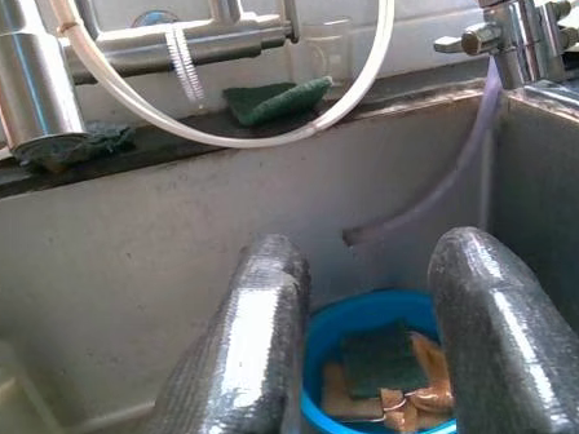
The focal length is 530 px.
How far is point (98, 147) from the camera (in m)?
0.35
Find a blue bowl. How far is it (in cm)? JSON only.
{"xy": [371, 310], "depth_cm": 43.6}
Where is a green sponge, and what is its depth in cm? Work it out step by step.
Pixel: (256, 106)
Opposite edges: (230, 108), (322, 98)
Apparent size = sqrt((322 - 230)^2 + (108 - 98)^2) = 93 px
Actual size ≈ 6.8 cm
Depth = focal length * actual size / apparent size = 530 * 6.8 / 93 = 38.8 cm
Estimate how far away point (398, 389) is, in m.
0.40
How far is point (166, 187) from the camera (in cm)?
36.5
